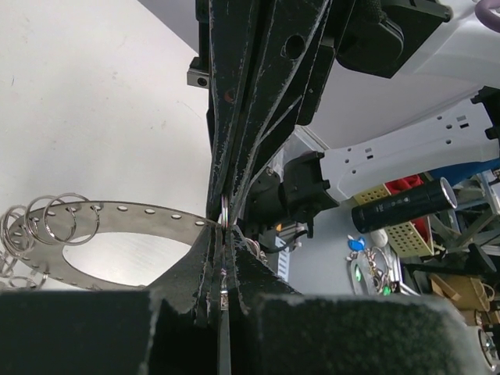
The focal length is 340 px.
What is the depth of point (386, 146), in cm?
43.6
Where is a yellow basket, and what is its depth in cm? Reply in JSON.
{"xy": [408, 244], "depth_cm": 88.1}
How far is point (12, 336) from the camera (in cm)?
3.1
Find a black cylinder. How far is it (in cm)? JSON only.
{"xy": [429, 198], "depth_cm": 70.0}
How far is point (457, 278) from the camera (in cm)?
300.4
